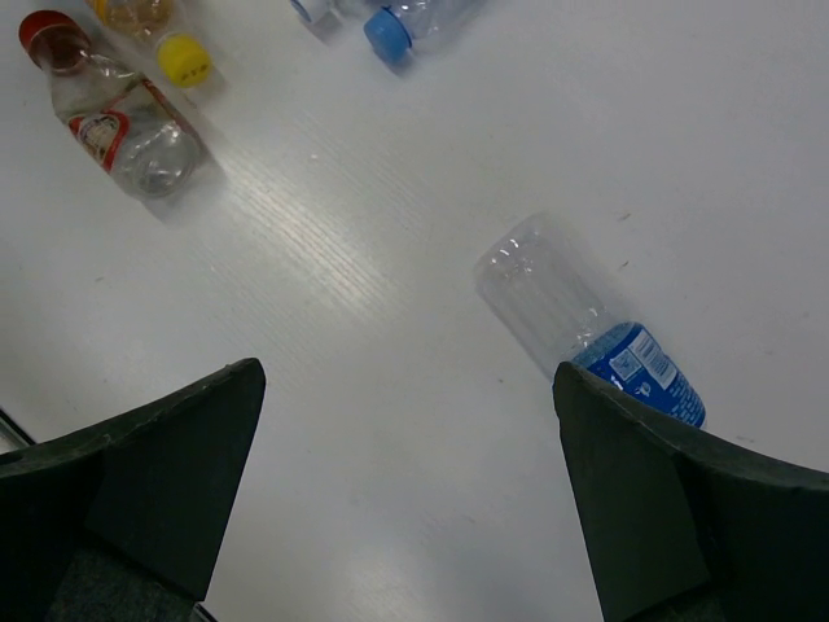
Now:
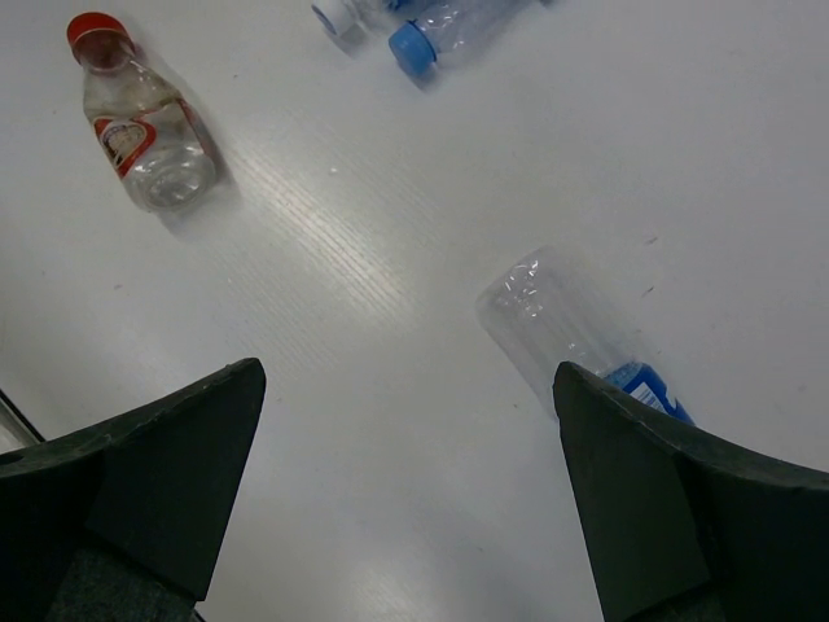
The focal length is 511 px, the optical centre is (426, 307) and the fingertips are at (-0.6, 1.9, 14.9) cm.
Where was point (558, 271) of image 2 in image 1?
[546, 241]
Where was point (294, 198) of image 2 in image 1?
[275, 186]
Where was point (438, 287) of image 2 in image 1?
[422, 267]
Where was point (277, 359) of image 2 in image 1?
[265, 345]
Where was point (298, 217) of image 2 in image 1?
[280, 203]
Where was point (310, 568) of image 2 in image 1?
[307, 562]
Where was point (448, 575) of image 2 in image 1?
[444, 565]
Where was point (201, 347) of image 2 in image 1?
[187, 337]
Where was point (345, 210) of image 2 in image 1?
[326, 196]
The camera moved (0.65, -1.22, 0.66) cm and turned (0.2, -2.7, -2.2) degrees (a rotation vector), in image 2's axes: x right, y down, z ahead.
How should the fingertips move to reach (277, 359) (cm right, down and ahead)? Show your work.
Match in image 1: (265, 345)
Lens distortion: small
Without the rotation = (265, 345) rotated by (-0.2, 2.7, 2.2) degrees = (290, 341)
Shift in y = 341 - 359 = -18 px
Pixels from centre = 341 - 307 = 34 px
Depth = (focal length · move down - pixels from centre · move ahead) / shift = (511 · (-1.22) - 34 · 0.66) / (-18) = (-623.42 - 22.44) / (-18) = -645.86 / (-18) = 35.9 cm
Right of the camera = (x - centre x) · depth / focal length = (277 - 426) · 35.9 / 511 = -10.5 cm
Down from the camera = (y - centre y) · depth / focal length = (359 - 307) · 35.9 / 511 = 3.7 cm
From the fingertips = (right, down, depth) - fingertips = (-10.5, 3.7, 35.9) - (-0.6, 1.9, 14.9) = (-9.9, 1.8, 21.0) cm
Between the fingers? no
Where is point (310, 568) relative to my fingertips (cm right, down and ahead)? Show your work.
Match in image 1: (307, 562)
Lens distortion: small
Without the rotation = (307, 562) rotated by (-0.2, 2.7, 2.2) degrees = (322, 557)
Shift in x = 322 - 310 = 12 px
Pixels from centre = 322 - 426 = -104 px
Depth = (focal length · move right - pixels from centre · move ahead) / shift = (511 · 0.65 - (-104) · 0.66) / 12 = (332.15 - (-68.64)) / 12 = 400.79 / 12 = 33.4 cm
Right of the camera ≈ -7.7 cm
Down from the camera ≈ 17.3 cm
From the fingertips = (right, down, depth) - fingertips = (-7.7, 17.3, 33.4) - (-0.6, 1.9, 14.9) = (-7.1, 15.4, 18.5) cm
Between the fingers? no
